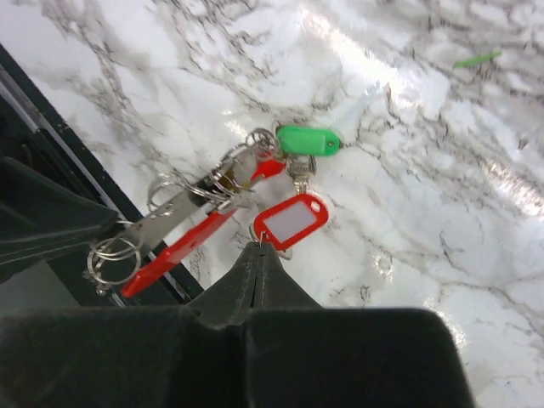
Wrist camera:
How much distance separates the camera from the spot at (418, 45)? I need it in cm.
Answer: 22.8 cm
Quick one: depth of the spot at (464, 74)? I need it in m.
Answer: 0.220 m
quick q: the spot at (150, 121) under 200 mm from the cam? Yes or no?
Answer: no
